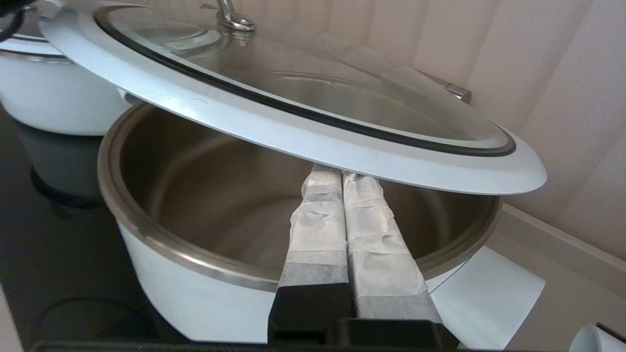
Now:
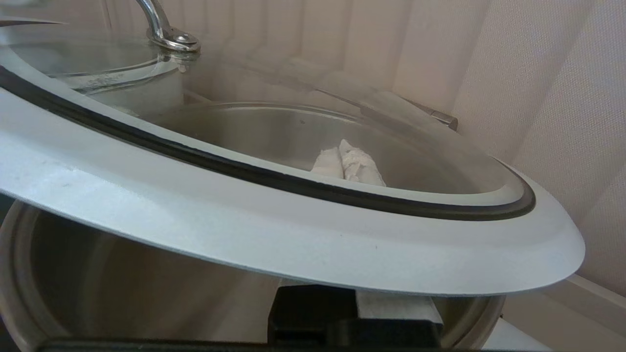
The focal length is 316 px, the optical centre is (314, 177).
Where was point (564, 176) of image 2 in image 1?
[565, 148]
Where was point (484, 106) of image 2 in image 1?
[497, 81]
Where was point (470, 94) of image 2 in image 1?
[484, 70]
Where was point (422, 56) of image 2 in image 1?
[442, 34]
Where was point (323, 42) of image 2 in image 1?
[350, 19]
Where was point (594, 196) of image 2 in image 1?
[592, 166]
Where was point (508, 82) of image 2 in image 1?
[520, 59]
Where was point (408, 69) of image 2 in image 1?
[428, 46]
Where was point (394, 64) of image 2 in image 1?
[415, 41]
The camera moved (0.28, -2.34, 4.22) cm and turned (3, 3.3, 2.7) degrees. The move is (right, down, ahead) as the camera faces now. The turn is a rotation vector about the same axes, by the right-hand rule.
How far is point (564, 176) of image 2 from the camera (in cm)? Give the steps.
In image 1: (565, 148)
Lens distortion: small
Without the rotation = (565, 148) rotated by (-3, -3.3, -2.7) degrees = (534, 155)
Parallax in x = 534 - 564 = -30 px
Pixels from centre = 534 - 314 = 220 px
Depth = (focal length * move right - pixels from centre * move ahead) / parallax = (316 * 0.28 - 220 * 4.22) / (-30) = (88.48 - 928.4) / (-30) = -839.92 / (-30) = 28.0 cm
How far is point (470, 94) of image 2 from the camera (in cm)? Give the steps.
In image 1: (484, 70)
Lens distortion: small
Without the rotation = (484, 70) rotated by (-3, -3.3, -2.7) degrees = (454, 84)
Parallax in x = 454 - 470 = -16 px
Pixels from centre = 454 - 314 = 140 px
Depth = (focal length * move right - pixels from centre * move ahead) / parallax = (316 * 0.28 - 140 * 4.22) / (-16) = (88.48 - 590.8) / (-16) = -502.32 / (-16) = 31.4 cm
